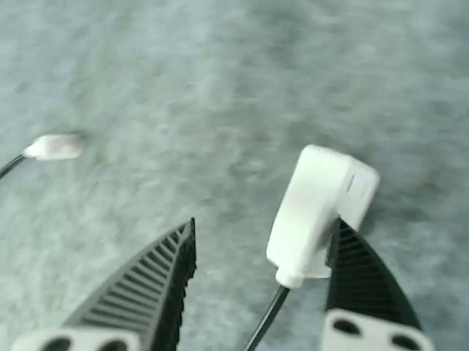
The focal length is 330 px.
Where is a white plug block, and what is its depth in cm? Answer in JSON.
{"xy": [331, 186], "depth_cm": 12.5}
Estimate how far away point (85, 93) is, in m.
0.211
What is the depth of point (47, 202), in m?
0.220
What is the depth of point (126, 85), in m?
0.198
